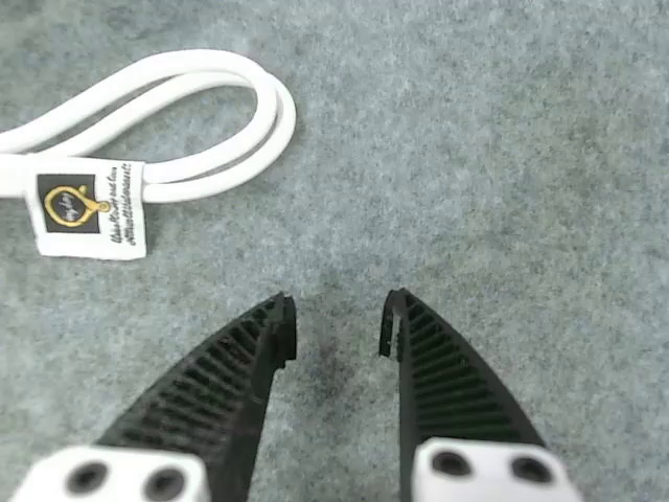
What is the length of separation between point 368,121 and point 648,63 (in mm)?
96

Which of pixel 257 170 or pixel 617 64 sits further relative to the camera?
pixel 617 64

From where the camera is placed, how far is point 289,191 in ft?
0.460

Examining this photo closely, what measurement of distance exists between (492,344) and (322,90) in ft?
0.304

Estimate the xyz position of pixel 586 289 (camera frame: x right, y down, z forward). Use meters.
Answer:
(0.080, 0.014, 0.148)

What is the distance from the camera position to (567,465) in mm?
144

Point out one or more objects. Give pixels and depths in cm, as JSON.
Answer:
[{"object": "square white tag", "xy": [89, 205], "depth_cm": 12.5}]

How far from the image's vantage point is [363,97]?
144 mm

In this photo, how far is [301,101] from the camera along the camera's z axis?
0.142 metres

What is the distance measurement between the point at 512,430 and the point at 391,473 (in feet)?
0.215

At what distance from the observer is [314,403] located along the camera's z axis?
13.8 cm

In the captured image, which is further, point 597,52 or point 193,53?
point 597,52

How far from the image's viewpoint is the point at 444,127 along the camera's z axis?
0.147 metres

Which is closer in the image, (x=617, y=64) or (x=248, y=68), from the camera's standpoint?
(x=248, y=68)

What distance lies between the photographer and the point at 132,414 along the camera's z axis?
0.277 feet

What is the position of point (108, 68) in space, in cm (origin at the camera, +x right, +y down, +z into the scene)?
(-6.3, -5.1, 13.7)

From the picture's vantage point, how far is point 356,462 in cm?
13.8

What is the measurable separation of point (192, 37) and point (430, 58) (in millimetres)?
72
